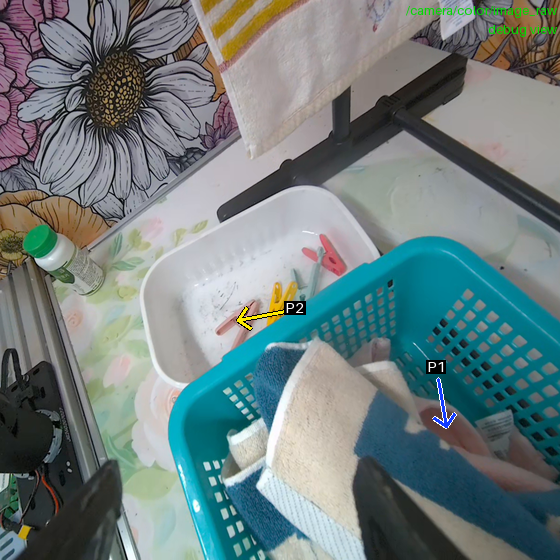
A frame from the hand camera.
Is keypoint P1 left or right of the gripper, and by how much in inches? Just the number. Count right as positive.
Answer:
5.9
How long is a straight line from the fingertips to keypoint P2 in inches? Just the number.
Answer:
10.9
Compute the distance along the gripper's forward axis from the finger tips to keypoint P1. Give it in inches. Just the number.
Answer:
4.0
